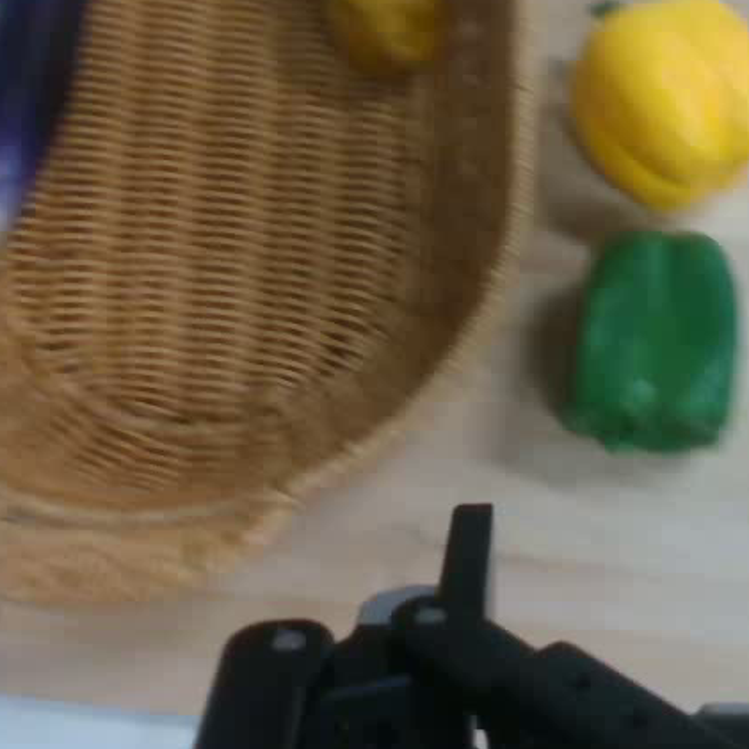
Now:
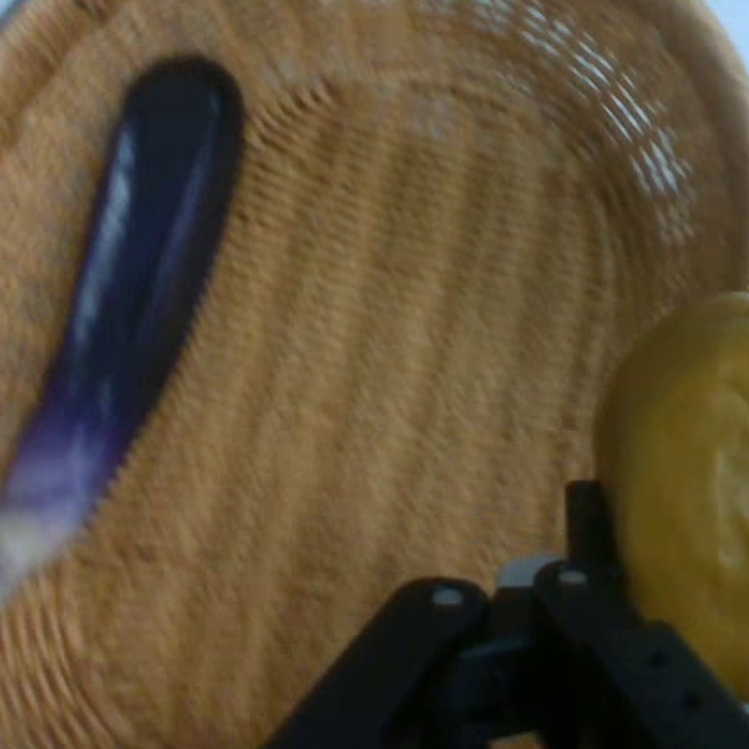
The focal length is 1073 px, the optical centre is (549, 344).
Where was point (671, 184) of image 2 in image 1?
out of view
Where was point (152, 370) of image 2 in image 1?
[51, 96]
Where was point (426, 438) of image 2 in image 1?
[293, 141]
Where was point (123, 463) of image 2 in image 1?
[39, 180]
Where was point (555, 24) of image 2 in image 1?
out of view
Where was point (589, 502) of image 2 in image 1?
moved
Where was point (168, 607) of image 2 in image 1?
[94, 293]
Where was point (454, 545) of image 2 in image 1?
[329, 218]
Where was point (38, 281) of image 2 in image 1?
out of view
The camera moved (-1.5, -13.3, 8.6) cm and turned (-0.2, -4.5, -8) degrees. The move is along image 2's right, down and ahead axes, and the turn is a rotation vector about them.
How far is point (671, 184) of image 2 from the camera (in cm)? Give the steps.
Match in image 1: out of view, so can't triangulate
Depth by eye ≈ 38.2 cm
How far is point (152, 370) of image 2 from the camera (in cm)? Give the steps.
Match in image 1: (51, 96)
Lens distortion: small
With the camera's turn undone = (51, 96) rotated by (0.2, 4.5, 8) degrees = (187, 41)
Disparity in y = 41 − 370 = -329 px
Pixels from centre = 41 − 344 = -303 px
Depth = (focal length × move down − pixels from centre × move ahead) / disparity = (1073 × (-13.3) − (-303) × 8.6) / (-329) = (-14270.9 − (-2605.8)) / (-329) = -11665.1 / (-329) = 35.5 cm
